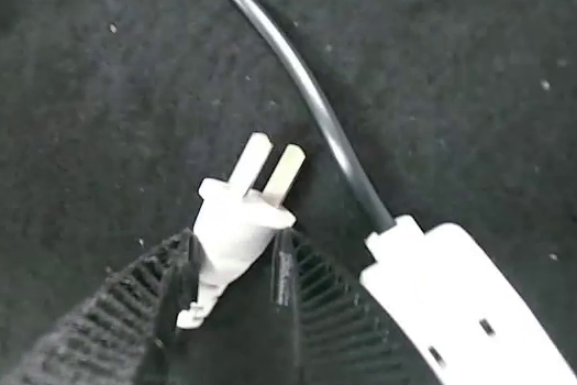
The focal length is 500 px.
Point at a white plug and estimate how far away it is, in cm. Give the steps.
Location: (239, 218)
Opposite edges: (203, 204), (259, 255)
Apparent size = √((259 - 203)² + (255 - 204)²) = 76 px
True size ≈ 1.9 cm
Depth = focal length · true size / apparent size = 500 · 1.9 / 76 = 12.5 cm
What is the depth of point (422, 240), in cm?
11.5
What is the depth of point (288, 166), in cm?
12.1
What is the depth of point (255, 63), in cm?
12.3
